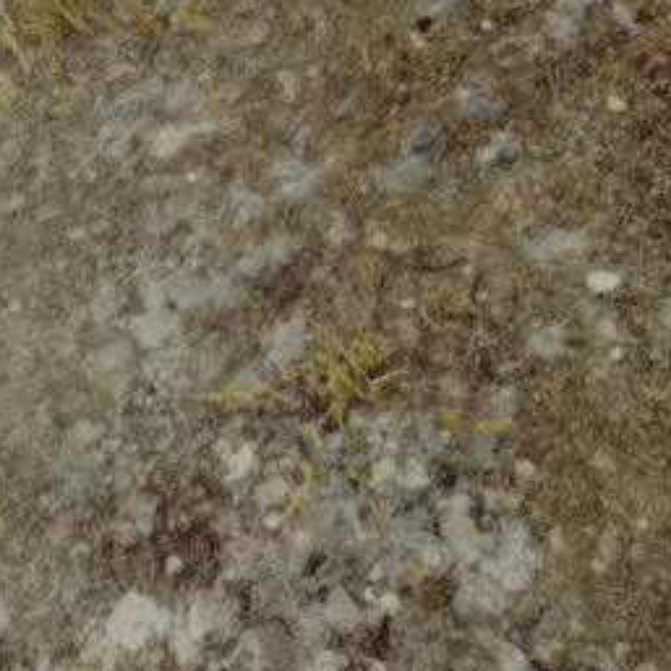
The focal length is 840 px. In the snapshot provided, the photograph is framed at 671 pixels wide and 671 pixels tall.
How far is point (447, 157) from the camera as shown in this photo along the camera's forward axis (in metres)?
1.36

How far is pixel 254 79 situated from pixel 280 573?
0.93 m

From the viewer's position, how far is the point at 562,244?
122cm

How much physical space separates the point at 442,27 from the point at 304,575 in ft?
3.22

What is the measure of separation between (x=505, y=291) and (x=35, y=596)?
79 centimetres

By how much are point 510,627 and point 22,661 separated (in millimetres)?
651

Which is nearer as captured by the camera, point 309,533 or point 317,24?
point 309,533

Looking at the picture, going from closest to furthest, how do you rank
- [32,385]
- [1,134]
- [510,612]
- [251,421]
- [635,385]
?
[510,612]
[635,385]
[251,421]
[32,385]
[1,134]

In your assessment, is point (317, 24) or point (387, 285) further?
point (317, 24)

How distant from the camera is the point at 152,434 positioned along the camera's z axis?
1.29m

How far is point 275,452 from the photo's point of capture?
1216mm

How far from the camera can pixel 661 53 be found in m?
1.32

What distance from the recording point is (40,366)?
1.42 metres

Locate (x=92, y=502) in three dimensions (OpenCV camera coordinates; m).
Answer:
(-0.36, 0.24, 1.27)

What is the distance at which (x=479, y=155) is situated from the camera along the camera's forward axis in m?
1.34

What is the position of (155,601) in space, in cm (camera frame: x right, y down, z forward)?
(-24, 34, 117)

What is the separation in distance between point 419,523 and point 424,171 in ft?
1.85

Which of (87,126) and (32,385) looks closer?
(32,385)

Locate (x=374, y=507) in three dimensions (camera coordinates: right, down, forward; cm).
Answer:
(5, 21, 112)

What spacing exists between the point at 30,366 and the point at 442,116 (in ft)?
2.70

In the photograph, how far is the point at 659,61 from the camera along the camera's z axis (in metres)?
1.32

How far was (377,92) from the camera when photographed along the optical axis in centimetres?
147

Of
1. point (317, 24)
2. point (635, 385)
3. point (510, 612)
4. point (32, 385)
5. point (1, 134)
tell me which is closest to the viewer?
point (510, 612)
